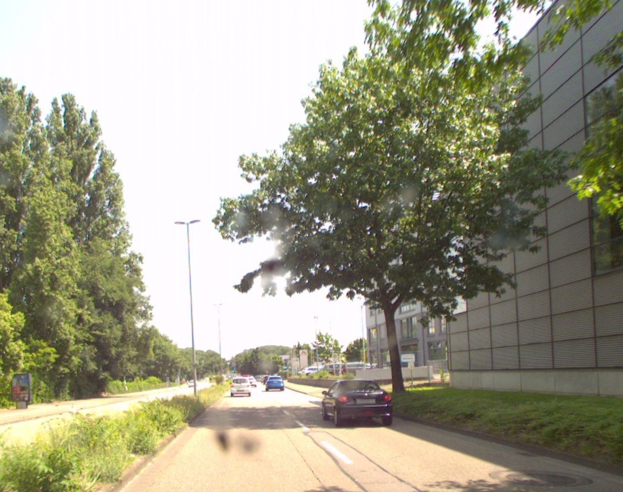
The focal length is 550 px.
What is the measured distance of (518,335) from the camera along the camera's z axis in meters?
27.0

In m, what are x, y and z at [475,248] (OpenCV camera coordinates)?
(5.44, 0.22, 20.00)

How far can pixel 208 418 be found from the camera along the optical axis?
19009 millimetres

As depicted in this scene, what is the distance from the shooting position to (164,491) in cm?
652

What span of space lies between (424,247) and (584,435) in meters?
11.8

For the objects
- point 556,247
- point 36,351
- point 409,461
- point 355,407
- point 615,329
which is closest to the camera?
point 409,461

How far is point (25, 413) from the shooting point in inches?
1147

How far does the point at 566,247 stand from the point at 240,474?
19.5 m

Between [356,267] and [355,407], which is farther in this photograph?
[356,267]

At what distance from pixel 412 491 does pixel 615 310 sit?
16557 millimetres

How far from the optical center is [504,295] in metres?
28.6

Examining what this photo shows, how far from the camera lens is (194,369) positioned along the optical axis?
29.6 meters

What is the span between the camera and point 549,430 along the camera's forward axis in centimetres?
1006

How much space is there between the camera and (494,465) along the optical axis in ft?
28.7

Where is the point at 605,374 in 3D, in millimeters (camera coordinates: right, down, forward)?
(10489, 4702, 20884)

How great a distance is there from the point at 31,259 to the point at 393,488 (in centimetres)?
4243

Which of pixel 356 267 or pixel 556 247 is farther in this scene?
pixel 556 247

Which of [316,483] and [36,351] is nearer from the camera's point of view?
[316,483]

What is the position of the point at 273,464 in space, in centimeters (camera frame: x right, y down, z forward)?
(-65, 364, 886)

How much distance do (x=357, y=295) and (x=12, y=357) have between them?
71.3 feet

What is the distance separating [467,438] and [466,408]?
6.22 ft

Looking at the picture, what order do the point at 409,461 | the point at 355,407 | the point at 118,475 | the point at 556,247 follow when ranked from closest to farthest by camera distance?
the point at 118,475 < the point at 409,461 < the point at 355,407 < the point at 556,247

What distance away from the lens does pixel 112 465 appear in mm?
6892
